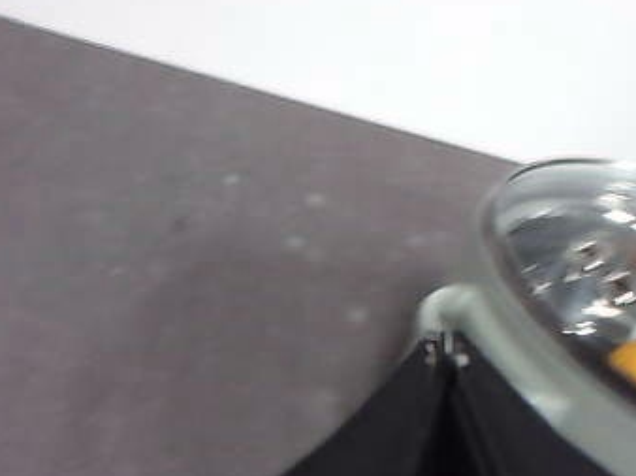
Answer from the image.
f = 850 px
1. When you look at this picture and think about how far things are from the camera, which would you say is nearer, point [420, 367] or point [121, 269]?
(A) point [121, 269] (B) point [420, 367]
B
2. When you look at this picture and think about how far things are from the camera, which would you say is nearer, point [96, 333] or point [514, 253]?
(A) point [514, 253] (B) point [96, 333]
A
3. When you look at this picture and think about how far things are from the camera, which would you say is nearer, point [461, 412] or point [57, 429]?
(A) point [461, 412] (B) point [57, 429]
A
4. Find the distance between point [486, 83] and the camera.
(A) 46.9 centimeters (B) 83.5 centimeters
B
5. Could you work out the distance between point [57, 429] and point [514, 253]?
(A) 32.6 centimeters (B) 13.7 centimeters (C) 21.1 centimeters (D) 8.9 centimeters
C
